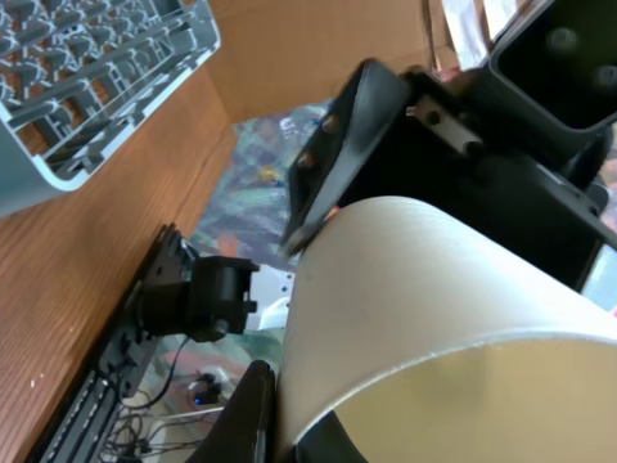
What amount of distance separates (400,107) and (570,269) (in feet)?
0.295

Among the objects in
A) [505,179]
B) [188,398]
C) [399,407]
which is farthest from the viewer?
[188,398]

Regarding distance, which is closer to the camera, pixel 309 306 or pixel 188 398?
pixel 309 306

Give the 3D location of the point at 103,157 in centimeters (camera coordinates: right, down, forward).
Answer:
(-18.7, -6.7, 36.7)

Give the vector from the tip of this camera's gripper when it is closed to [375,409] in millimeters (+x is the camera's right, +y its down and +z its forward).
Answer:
(27, 17, 27)

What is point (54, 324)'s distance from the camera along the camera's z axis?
400 mm

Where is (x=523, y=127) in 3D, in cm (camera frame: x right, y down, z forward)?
(8.4, -4.0, 16.8)

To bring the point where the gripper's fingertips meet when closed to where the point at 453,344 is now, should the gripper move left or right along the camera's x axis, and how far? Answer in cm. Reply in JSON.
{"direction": "right", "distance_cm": 2.8}

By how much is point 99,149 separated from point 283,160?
1.989 feet

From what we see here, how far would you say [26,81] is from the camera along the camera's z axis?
0.395 metres

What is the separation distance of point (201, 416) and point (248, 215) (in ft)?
3.234

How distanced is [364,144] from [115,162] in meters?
0.472

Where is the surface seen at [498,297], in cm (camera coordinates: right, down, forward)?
(3.0, 1.1, 6.9)

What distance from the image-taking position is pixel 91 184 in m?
0.481

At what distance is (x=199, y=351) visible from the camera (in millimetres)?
1506

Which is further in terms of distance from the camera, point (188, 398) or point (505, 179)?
point (188, 398)

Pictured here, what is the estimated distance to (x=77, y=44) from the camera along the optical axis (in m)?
0.472

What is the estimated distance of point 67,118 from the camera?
0.428m

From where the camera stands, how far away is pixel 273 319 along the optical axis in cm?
44.1

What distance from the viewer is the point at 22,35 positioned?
40.1 centimetres

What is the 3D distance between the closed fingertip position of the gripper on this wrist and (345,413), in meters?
0.037

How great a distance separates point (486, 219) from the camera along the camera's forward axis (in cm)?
17.8

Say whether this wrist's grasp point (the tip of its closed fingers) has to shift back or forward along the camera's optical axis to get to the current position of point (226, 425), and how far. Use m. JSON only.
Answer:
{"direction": "back", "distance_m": 0.032}

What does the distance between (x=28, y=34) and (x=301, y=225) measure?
1.464 ft

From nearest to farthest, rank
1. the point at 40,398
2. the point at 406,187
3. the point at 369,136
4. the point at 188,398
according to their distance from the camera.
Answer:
the point at 369,136 → the point at 406,187 → the point at 40,398 → the point at 188,398

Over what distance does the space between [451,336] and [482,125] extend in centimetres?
14.1

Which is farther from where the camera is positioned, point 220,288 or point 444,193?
point 220,288
